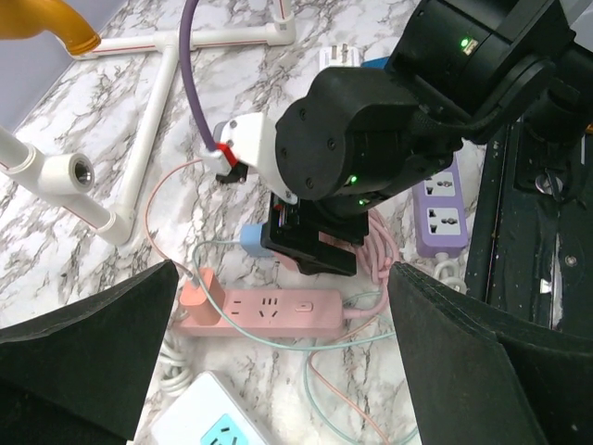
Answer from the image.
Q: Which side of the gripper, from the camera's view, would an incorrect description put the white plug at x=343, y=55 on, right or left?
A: left
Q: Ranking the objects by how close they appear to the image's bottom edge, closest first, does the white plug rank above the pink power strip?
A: no
